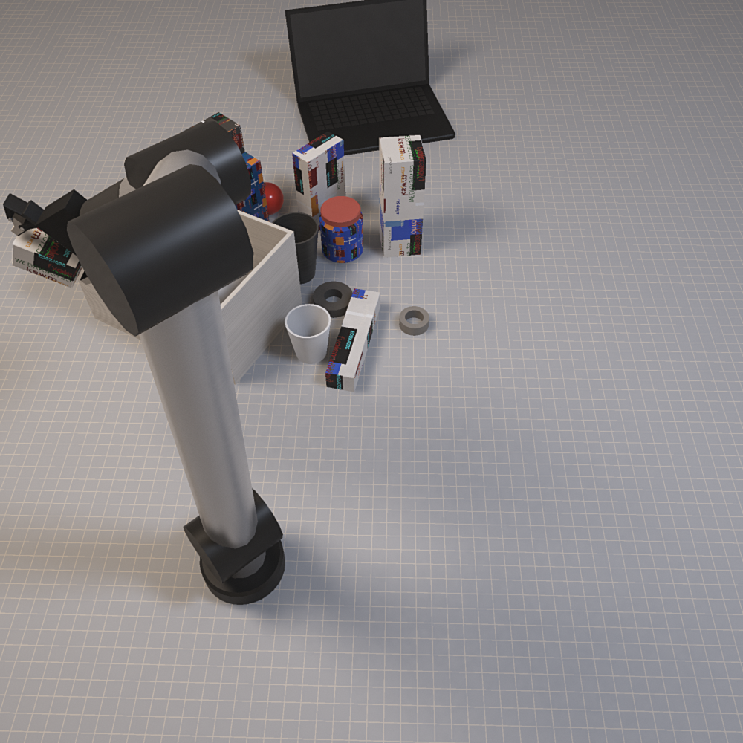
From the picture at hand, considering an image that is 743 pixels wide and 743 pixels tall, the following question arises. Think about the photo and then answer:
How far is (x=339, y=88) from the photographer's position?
1690 millimetres

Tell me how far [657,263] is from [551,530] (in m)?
0.600

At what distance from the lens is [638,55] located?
1.822 m

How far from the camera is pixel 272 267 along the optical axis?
1.164m

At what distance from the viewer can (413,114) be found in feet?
5.422

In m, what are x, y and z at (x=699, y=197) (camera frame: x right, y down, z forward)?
(0.653, -0.347, 1.489)

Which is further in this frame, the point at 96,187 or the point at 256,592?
the point at 96,187

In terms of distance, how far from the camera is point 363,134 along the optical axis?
1.608 meters

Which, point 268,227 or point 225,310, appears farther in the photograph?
point 268,227

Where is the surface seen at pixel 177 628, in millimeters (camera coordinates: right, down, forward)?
(-249, 332, 963)

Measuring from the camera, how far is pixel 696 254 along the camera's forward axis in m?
1.387

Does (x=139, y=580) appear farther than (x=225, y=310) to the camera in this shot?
No

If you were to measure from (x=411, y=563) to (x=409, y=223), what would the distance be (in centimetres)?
61.1

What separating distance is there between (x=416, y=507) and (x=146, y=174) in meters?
0.599

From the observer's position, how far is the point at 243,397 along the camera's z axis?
1192 millimetres

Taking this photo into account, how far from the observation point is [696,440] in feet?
3.720

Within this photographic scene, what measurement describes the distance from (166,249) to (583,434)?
0.830 m
